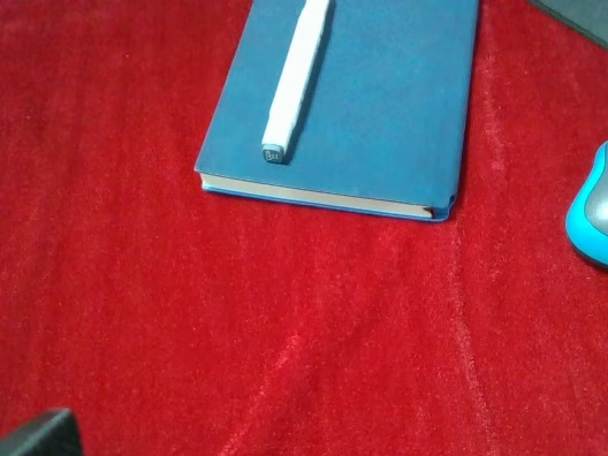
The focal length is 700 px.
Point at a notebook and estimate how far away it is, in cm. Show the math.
Location: (378, 143)
Edges: (225, 84), (465, 112)
Apparent span = √((465 − 225)² + (112 − 84)²) = 242 px
Actual span ≈ 15.7 cm
Depth = focal length × actual span ÷ apparent span = 700 × 15.7 ÷ 242 = 45.4 cm
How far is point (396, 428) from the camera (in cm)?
35.6
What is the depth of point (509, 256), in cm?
40.9
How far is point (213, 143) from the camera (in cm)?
43.3
